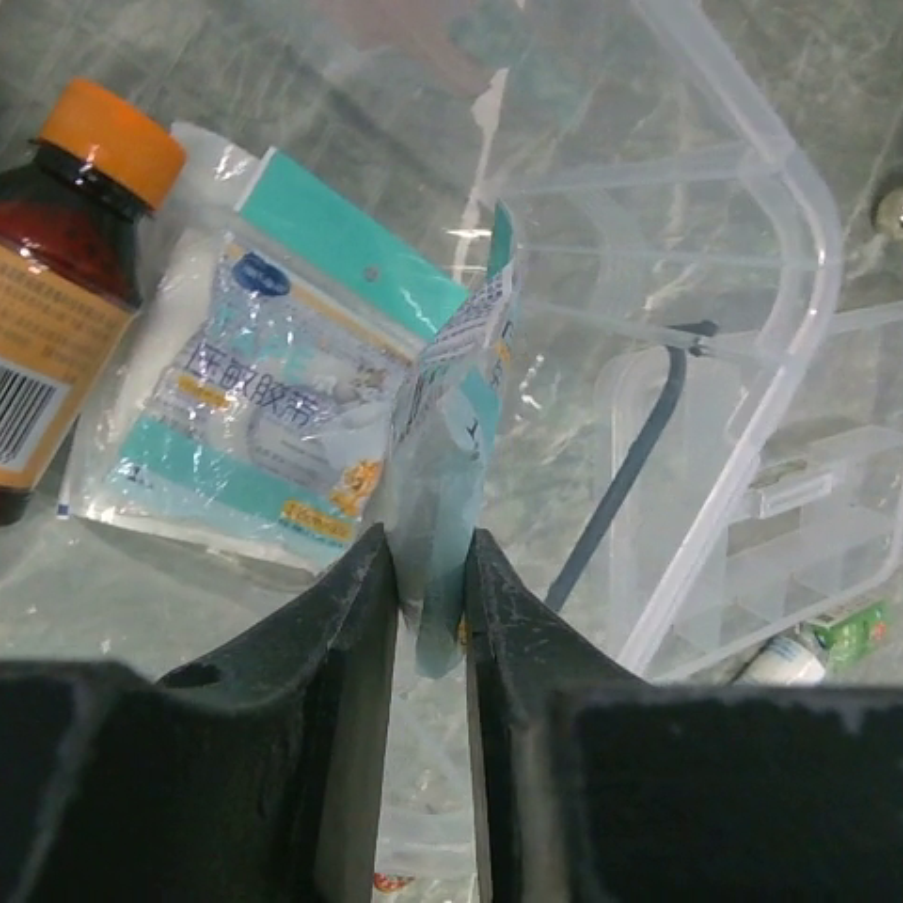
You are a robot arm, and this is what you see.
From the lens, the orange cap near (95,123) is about six inches away.
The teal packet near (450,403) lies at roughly five inches from the camera.
